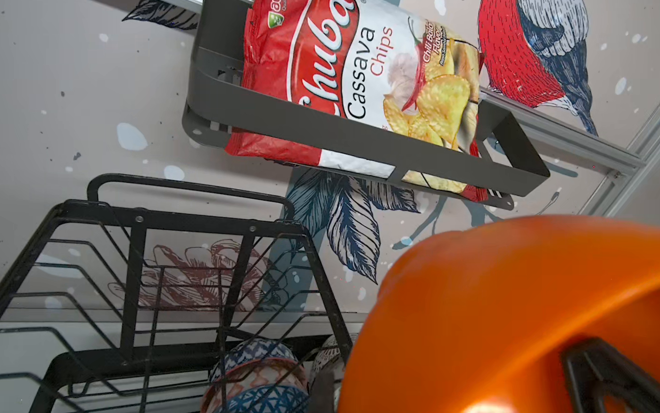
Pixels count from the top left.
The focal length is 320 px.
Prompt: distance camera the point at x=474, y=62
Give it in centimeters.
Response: about 33.7 cm

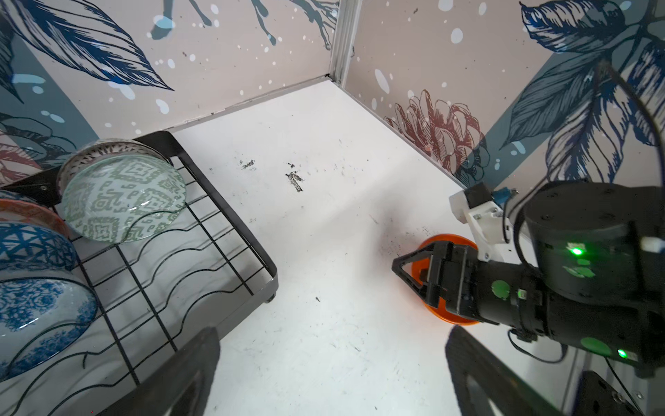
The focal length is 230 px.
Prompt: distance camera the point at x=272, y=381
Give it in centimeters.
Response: about 27.0 cm

